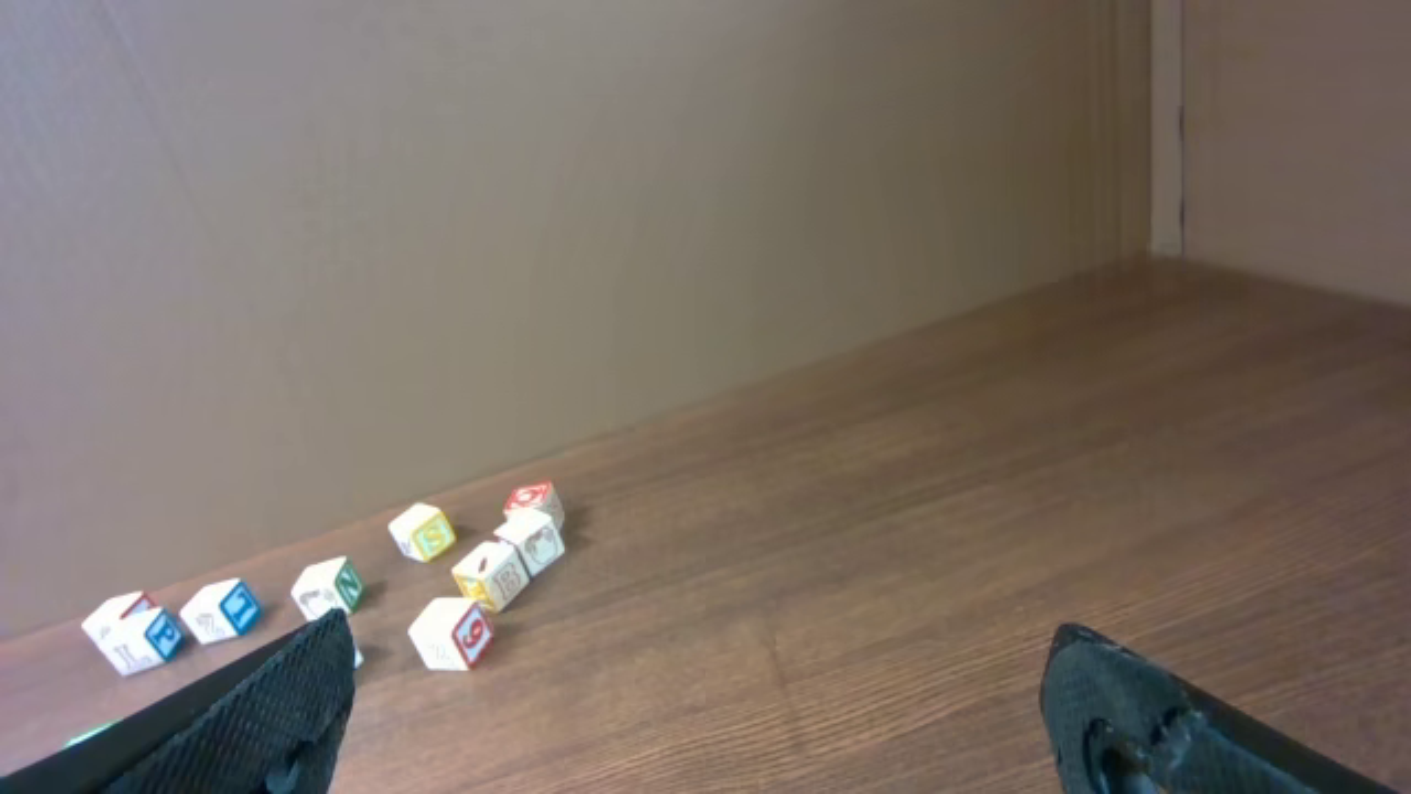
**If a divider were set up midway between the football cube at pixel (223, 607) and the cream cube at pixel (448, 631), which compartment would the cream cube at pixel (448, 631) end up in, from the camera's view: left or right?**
right

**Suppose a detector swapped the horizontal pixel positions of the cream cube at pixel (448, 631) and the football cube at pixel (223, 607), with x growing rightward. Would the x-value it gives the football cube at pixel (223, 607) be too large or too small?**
too large

